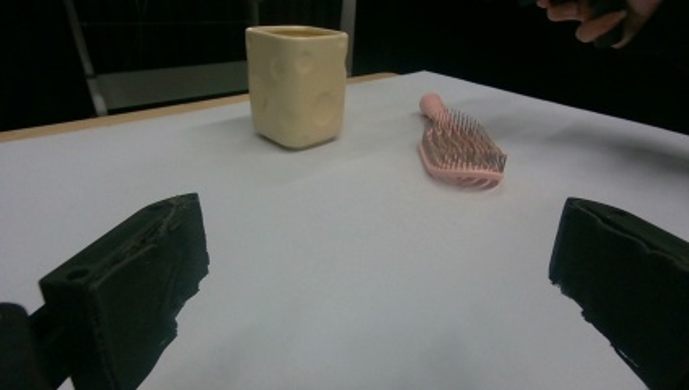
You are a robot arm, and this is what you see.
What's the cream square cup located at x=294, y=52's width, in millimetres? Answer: Close to 99 mm.
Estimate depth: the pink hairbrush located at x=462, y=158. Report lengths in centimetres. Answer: Looks like 34.2 cm.
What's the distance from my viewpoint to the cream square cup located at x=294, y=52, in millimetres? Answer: The camera is 314 mm from the cream square cup located at x=294, y=52.
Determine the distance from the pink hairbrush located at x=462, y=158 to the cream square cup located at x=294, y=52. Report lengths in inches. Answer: About 7.3 in apart.
